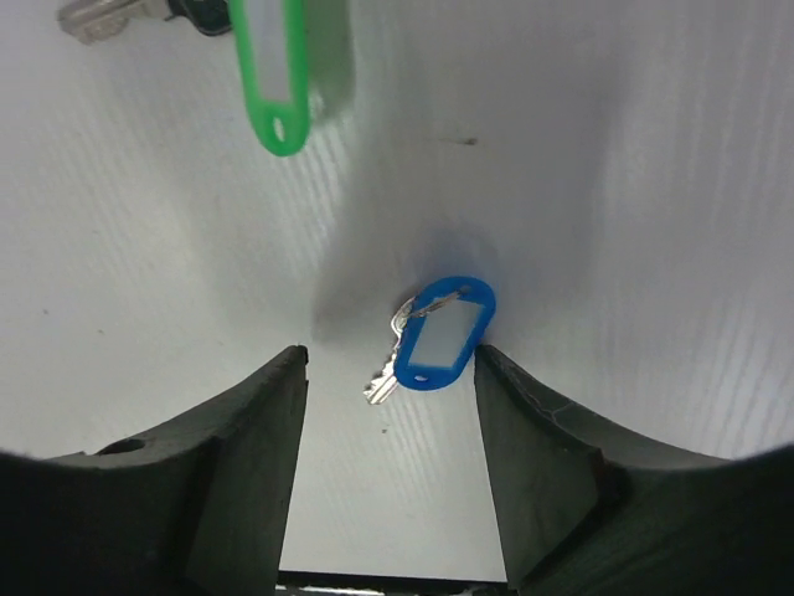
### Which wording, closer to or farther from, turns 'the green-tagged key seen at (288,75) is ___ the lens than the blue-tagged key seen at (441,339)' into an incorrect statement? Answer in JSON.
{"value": "farther from"}

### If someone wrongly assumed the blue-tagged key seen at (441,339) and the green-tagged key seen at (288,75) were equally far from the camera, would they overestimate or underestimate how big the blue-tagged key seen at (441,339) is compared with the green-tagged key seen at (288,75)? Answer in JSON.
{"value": "underestimate"}

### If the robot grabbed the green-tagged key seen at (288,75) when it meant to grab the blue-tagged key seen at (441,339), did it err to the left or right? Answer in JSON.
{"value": "left"}

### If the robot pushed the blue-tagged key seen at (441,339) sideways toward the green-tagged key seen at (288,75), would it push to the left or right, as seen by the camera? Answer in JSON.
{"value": "left"}

